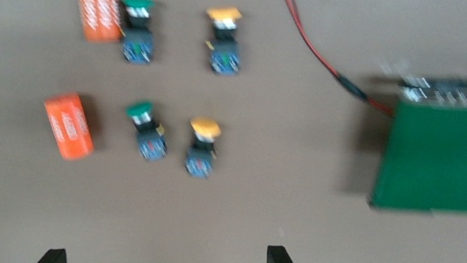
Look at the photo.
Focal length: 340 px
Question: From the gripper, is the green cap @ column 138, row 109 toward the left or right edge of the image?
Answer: left

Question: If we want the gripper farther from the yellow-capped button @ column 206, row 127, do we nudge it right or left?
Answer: left

